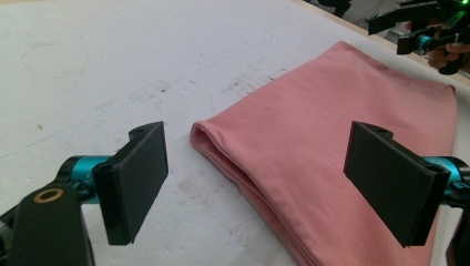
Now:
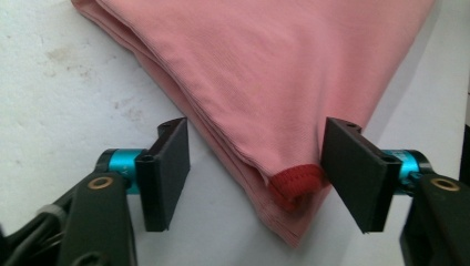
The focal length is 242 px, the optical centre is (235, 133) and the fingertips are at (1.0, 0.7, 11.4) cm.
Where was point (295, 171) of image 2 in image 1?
out of view
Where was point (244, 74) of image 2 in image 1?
[326, 209]
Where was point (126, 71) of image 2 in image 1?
[232, 199]
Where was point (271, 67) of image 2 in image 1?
[344, 199]
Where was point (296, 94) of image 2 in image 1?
[371, 227]
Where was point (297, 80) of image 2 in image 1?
[368, 212]
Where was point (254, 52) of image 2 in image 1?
[328, 187]
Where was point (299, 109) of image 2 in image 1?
[379, 243]
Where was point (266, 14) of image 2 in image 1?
[332, 149]
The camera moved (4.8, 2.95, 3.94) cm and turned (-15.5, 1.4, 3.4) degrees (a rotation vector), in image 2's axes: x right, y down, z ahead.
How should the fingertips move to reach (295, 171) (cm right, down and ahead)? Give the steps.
Same point in image 1: out of view, so can't triangulate
Depth by eye ≈ 8.3 cm
Right of the camera = (x − centre x) × depth ÷ focal length = (295 − 235) × 8.3 ÷ 242 = 2.1 cm
Down from the camera = (y − centre y) × depth ÷ focal length = (171 − 133) × 8.3 ÷ 242 = 1.3 cm
From the fingertips = (right, down, depth) − fingertips = (2.1, 1.3, 8.3) − (1.0, 0.7, 11.4) = (1.1, 0.6, -3.1) cm
Would closing now pinch that exact spot? maybe
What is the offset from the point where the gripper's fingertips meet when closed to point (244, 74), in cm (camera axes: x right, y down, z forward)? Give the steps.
Same point in image 1: (326, 209)
Lens distortion: small
With the camera's turn undone = (326, 209) rotated by (15.5, -1.4, -3.4) degrees = (318, 136)
Parallax in x = 318 − 244 = 74 px
Pixels from centre = 318 − 235 = 83 px
Depth = (focal length × move right − pixels from centre × move ahead) ÷ parallax = (242 × 4.8 − 83 × 3.94) ÷ 74 = (1161.6 − 327.02) ÷ 74 = 834.58 ÷ 74 = 11.3 cm
Right of the camera = (x − centre x) × depth ÷ focal length = (244 − 235) × 11.3 ÷ 242 = 0.4 cm
Down from the camera = (y − centre y) × depth ÷ focal length = (74 − 133) × 11.3 ÷ 242 = -2.8 cm
From the fingertips = (right, down, depth) − fingertips = (0.4, -2.8, 11.3) − (1.0, 0.7, 11.4) = (-0.6, -3.5, -0.1) cm
Would closing now pinch that exact spot? no
